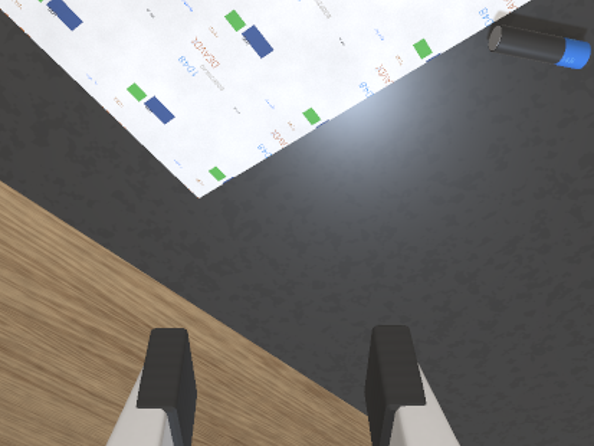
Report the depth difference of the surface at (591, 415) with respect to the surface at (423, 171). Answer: approximately 19.6 cm
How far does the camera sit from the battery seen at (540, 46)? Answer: approximately 31.2 cm
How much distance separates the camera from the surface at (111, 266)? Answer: approximately 145.0 cm
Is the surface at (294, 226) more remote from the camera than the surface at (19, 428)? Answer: no
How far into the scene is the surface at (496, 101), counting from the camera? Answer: approximately 34.9 cm
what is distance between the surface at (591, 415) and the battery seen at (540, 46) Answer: approximately 40.8 cm
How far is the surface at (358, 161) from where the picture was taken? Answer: approximately 37.5 cm
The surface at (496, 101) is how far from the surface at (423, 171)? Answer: approximately 6.1 cm
